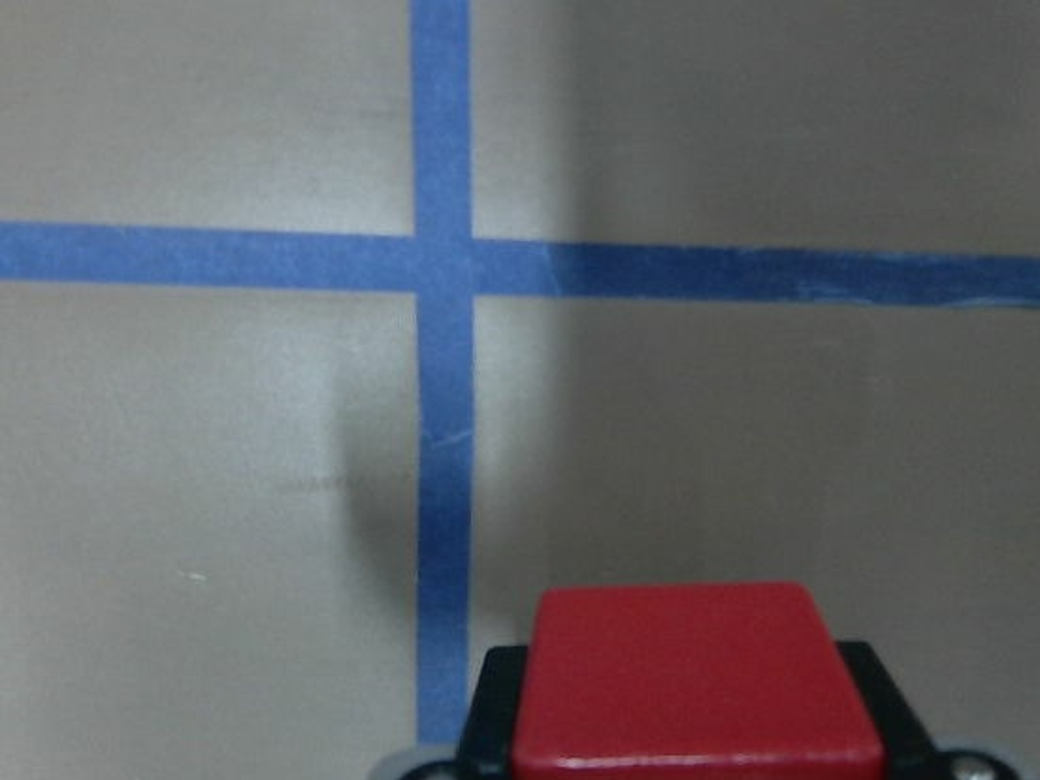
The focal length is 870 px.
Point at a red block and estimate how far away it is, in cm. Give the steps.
Location: (692, 705)
Edges: (520, 705), (861, 705)
Apparent span = 861 − 520 = 341 px
Real span ≈ 5.1 cm
Distance = focal length × real span / apparent span = 870 × 5.1 / 341 = 13.0 cm
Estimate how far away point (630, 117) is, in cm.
16.7
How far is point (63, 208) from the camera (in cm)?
16.1
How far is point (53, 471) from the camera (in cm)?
17.0
